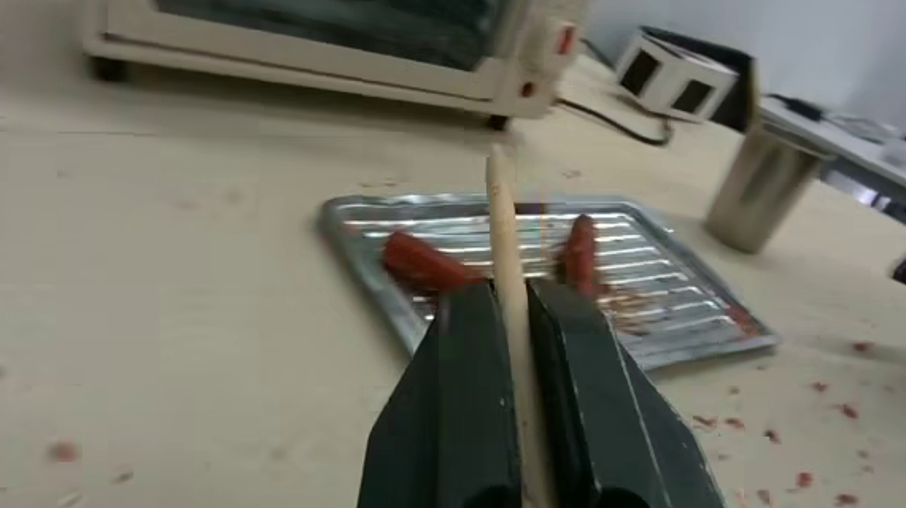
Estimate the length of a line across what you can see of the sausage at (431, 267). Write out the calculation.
Actual size ≈ 1.9 cm
Edges: (419, 290), (440, 252)
Size in the image = sqrt((440 - 419)^2 + (290 - 252)^2) = 43 px
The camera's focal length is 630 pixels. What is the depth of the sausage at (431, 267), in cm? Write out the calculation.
Distance = focal length * actual size / size in the image = 630 * 1.9 / 43 = 27.8 cm
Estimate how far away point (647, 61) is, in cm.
75.6
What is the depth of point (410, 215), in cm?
31.5
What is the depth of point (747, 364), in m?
0.31
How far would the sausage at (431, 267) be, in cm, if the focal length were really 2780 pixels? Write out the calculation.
Distance = focal length * actual size / size in the image = 2780 * 1.9 / 43 = 122.8 cm
